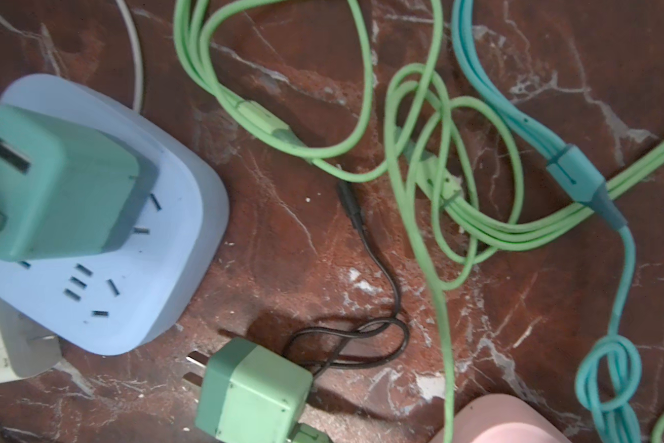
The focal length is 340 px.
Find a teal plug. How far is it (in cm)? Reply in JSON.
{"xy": [67, 185], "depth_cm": 10.6}
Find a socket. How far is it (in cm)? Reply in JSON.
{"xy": [107, 299], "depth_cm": 15.5}
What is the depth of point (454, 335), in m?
0.181
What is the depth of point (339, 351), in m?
0.178
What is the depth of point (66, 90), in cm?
14.2
